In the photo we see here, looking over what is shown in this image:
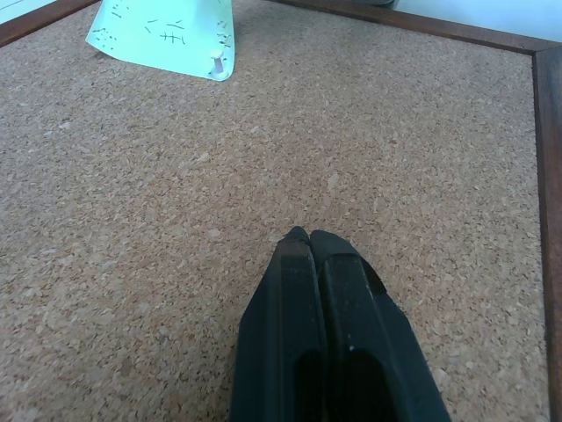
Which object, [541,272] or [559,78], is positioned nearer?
[541,272]

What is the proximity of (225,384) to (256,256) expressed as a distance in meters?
0.036

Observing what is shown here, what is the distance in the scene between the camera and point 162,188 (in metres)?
0.120

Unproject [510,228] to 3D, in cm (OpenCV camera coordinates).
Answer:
(7.7, 0.5, 11.4)

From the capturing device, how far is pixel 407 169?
130 mm

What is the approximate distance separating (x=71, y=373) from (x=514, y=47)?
0.251 metres

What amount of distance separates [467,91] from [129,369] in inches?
7.10

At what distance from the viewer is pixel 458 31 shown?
20.3cm

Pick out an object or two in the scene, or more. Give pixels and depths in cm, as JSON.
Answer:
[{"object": "pushpin", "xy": [217, 61], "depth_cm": 17.4}]

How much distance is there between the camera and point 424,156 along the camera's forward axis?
0.135 meters

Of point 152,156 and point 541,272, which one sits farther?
point 152,156

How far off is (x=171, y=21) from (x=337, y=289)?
0.175 m

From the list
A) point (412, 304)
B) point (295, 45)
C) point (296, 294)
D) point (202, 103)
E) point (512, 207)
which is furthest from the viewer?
point (295, 45)

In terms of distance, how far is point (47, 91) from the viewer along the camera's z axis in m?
0.155

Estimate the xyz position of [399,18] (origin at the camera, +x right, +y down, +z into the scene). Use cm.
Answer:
(7.3, -12.1, 21.2)

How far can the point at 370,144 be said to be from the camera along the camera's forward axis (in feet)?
0.454

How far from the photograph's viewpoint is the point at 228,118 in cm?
14.6

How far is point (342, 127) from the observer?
145 mm
